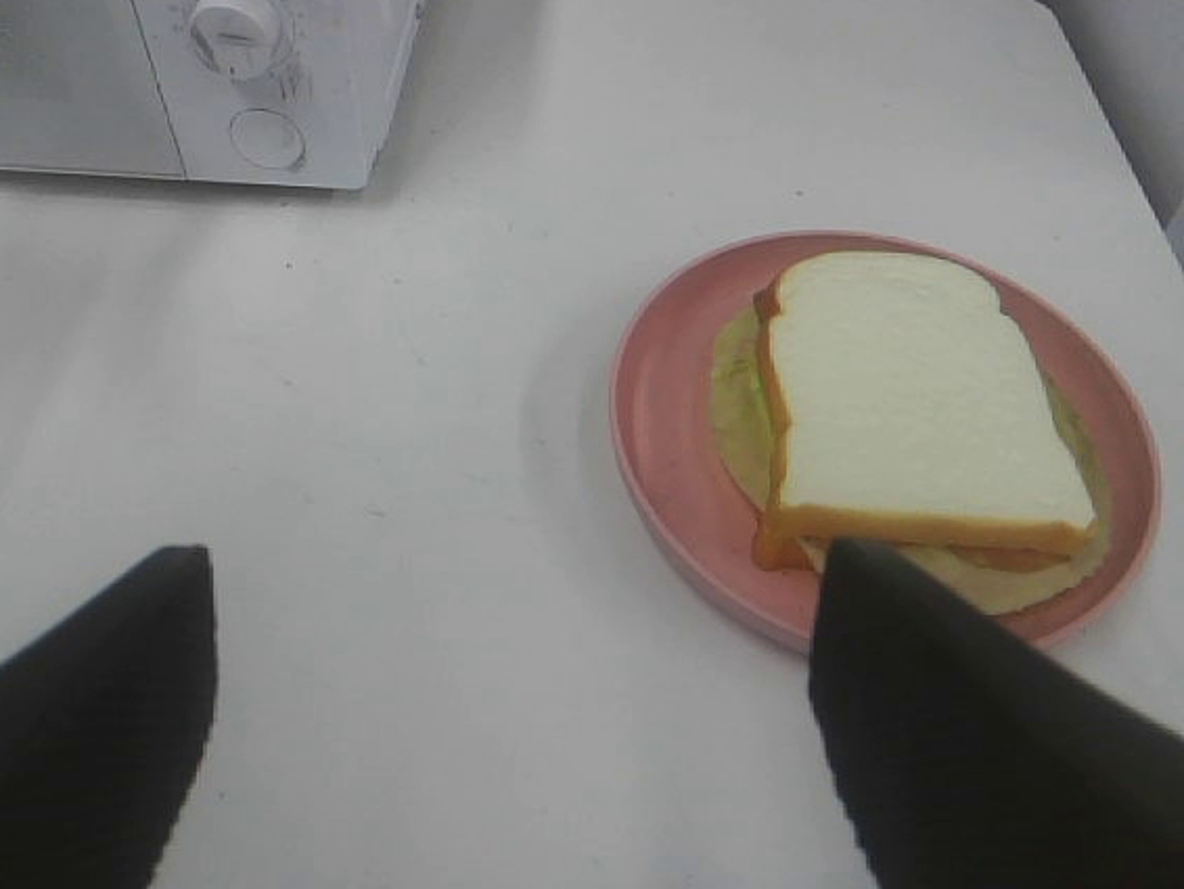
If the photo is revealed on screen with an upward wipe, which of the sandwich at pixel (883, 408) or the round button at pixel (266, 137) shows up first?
The sandwich
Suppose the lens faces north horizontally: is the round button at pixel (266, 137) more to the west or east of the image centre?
West
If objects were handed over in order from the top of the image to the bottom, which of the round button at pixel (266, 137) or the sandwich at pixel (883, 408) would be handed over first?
The round button
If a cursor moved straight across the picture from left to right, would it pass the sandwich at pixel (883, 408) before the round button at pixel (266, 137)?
No
